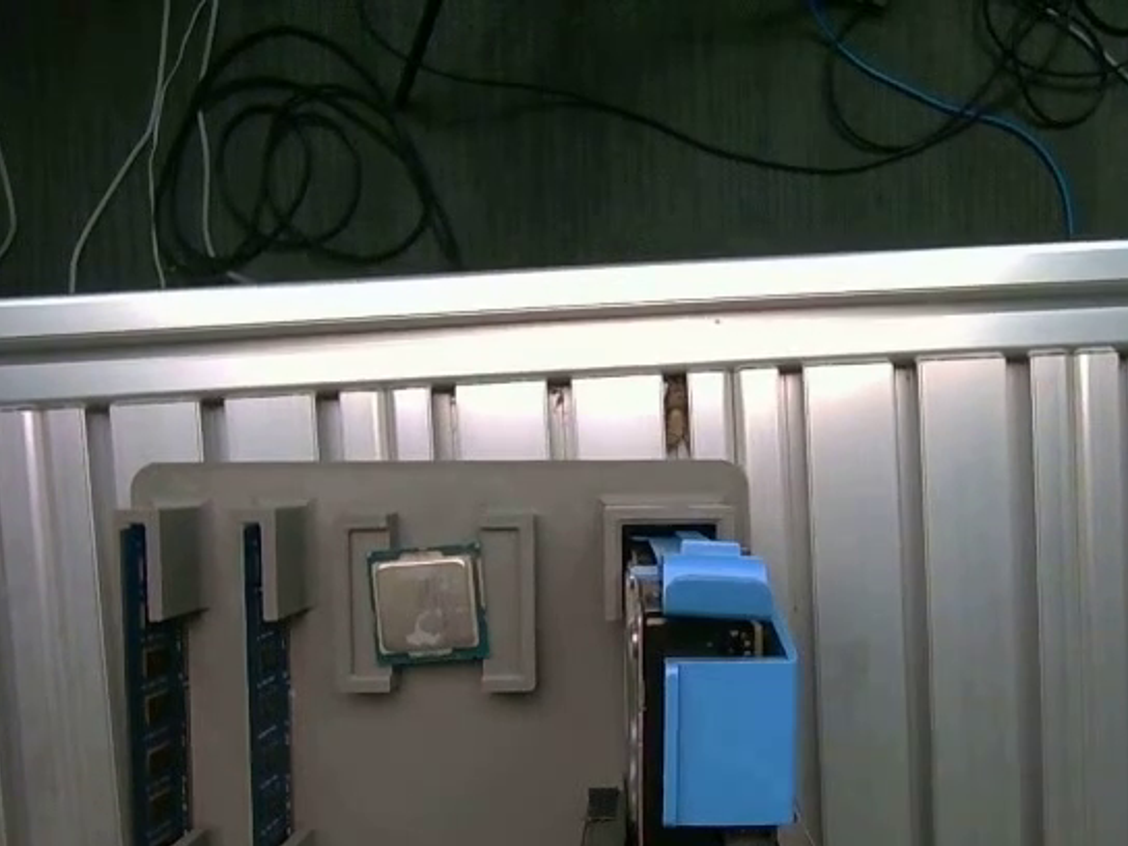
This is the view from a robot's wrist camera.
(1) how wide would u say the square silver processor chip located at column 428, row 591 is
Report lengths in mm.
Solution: 33 mm
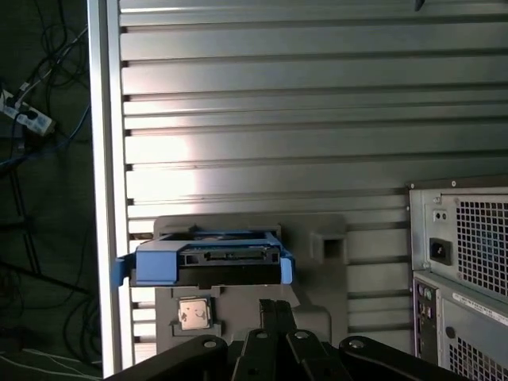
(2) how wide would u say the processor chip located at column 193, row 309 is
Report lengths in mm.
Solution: 34 mm
